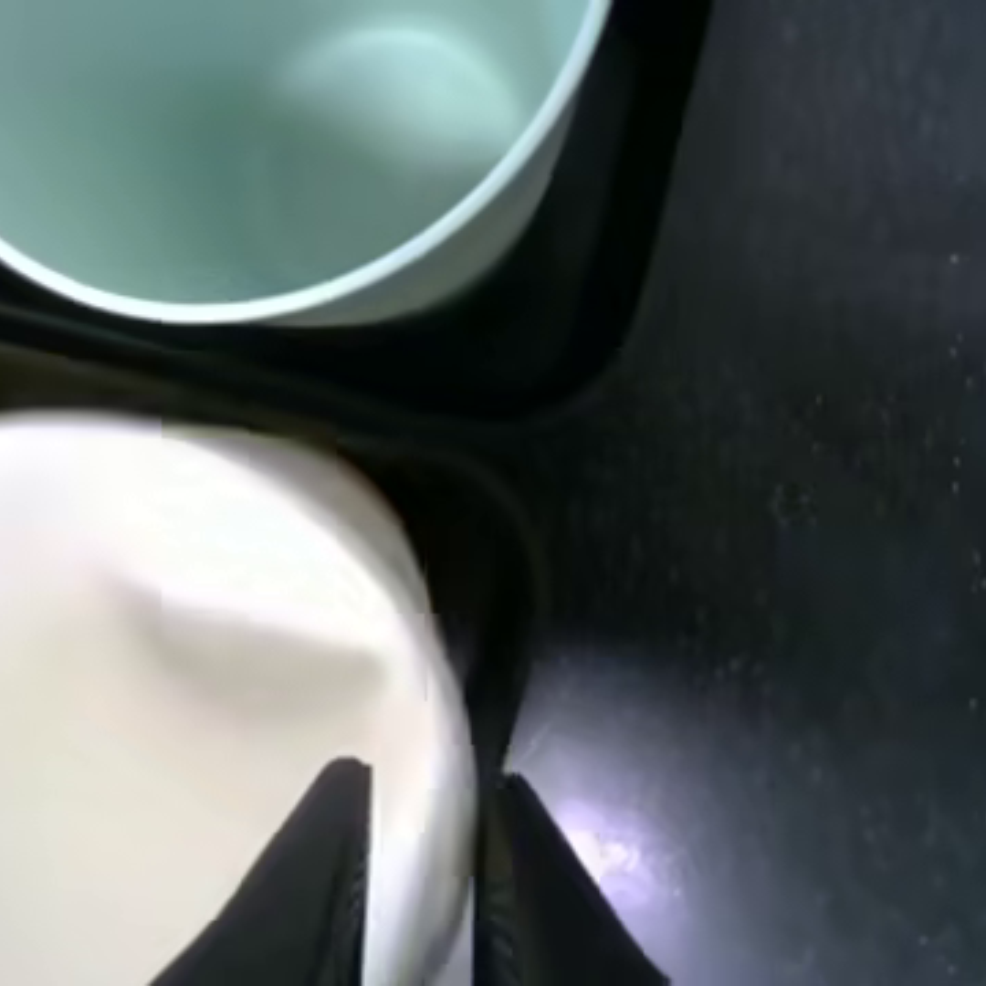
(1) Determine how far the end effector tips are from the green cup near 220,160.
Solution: Around 12 cm
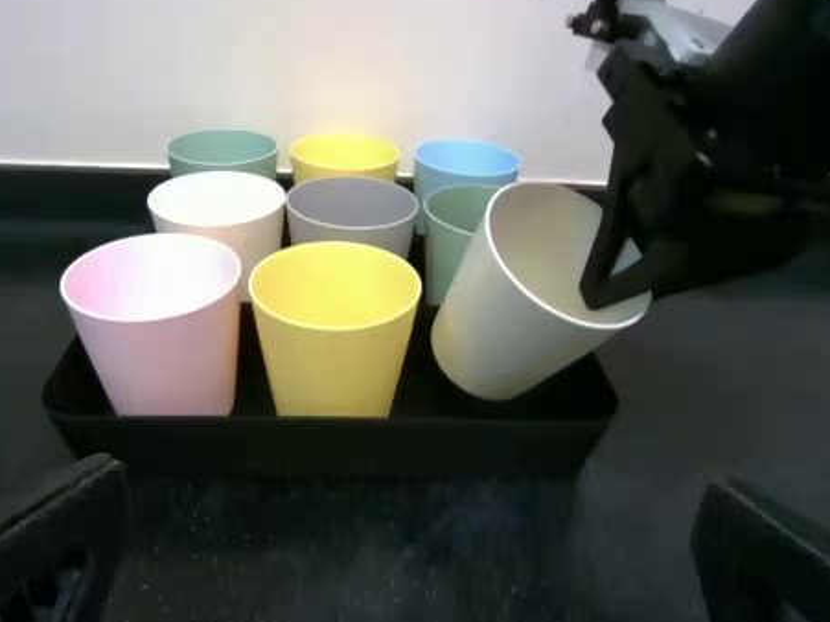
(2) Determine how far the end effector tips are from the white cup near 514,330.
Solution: Around 15 cm
